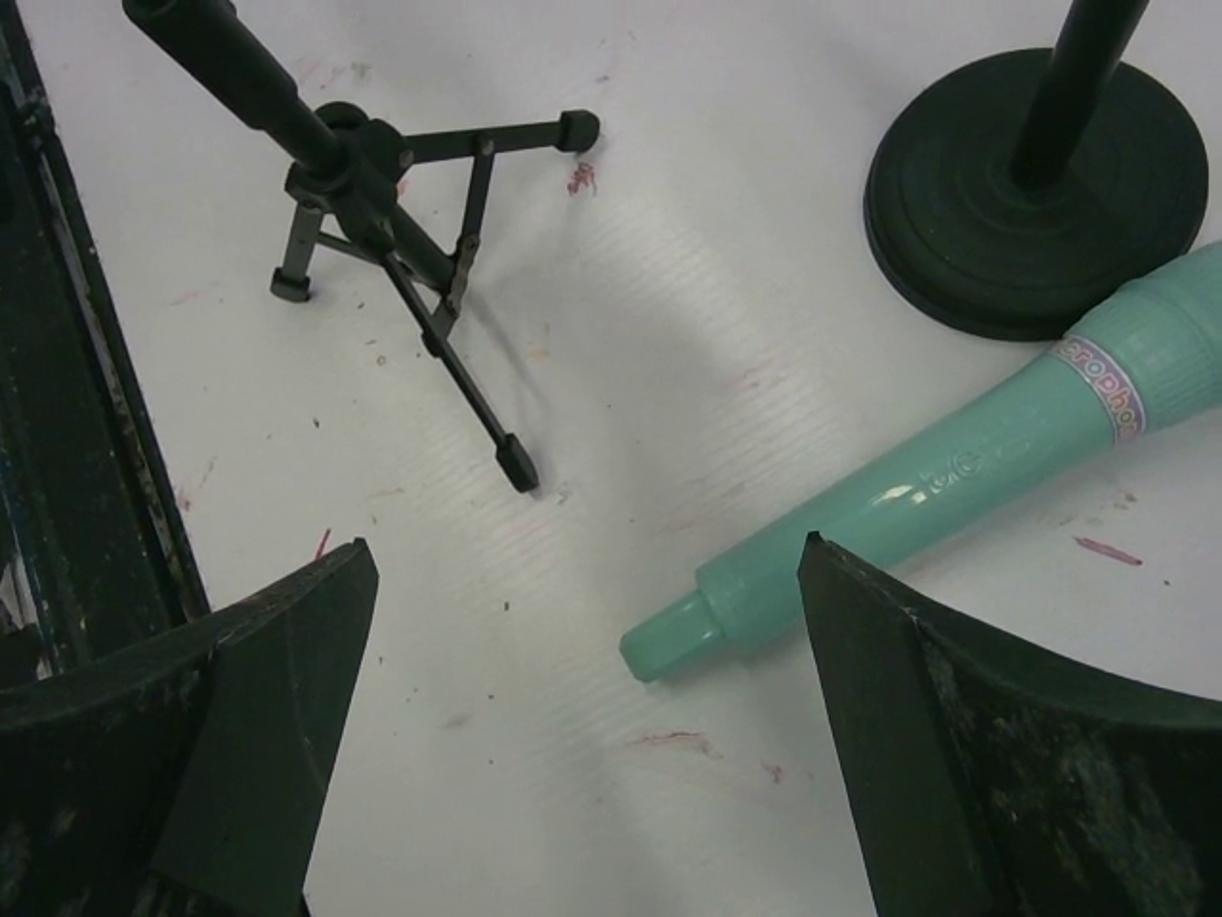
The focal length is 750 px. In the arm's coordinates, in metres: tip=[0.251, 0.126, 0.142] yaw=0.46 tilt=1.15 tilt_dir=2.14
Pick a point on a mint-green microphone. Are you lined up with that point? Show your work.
Mint-green microphone: pixel (1135, 367)
Going straight down, the gripper lands at: (673, 603)
Gap right in the image ≈ 0.140 m
Gap up in the image ≈ 0.060 m
Image right, in the arm's axes = (cos(yaw), sin(yaw)) = (cos(0.46), sin(0.46)) = (0.896, 0.444)
Image up, in the arm's axes = (-sin(yaw), cos(yaw)) = (-0.444, 0.896)
Move = gap right × image right + gap up × image up = 0.140 × (0.896, 0.444) + 0.060 × (-0.444, 0.896) = (0.099, 0.116) m
Target = tip + move = (0.251, 0.126) + (0.099, 0.116) = (0.350, 0.242) m
Distance to move = √(0.099² + 0.116²) = 0.153 m
Lined up (within 0.02 m)? 0.153 ≥ 0.02, so no
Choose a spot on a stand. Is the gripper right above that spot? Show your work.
Stand: pixel (1041, 176)
Going straight down, the gripper lands at: (673, 603)
Gap right in the image ≈ 0.131 m
Gap up in the image ≈ 0.135 m
Image right, in the arm's axes = (cos(yaw), sin(yaw)) = (cos(0.46), sin(0.46)) = (0.896, 0.444)
Image up, in the arm's axes = (-sin(yaw), cos(yaw)) = (-0.444, 0.896)
Move = gap right × image right + gap up × image up = 0.131 × (0.896, 0.444) + 0.135 × (-0.444, 0.896) = (0.057, 0.179) m
Target = tip + move = (0.251, 0.126) + (0.057, 0.179) = (0.308, 0.305) m
Distance to move = √(0.057² + 0.179²) = 0.188 m
Lined up (within 0.02 m)? 0.188 ≥ 0.02, so no
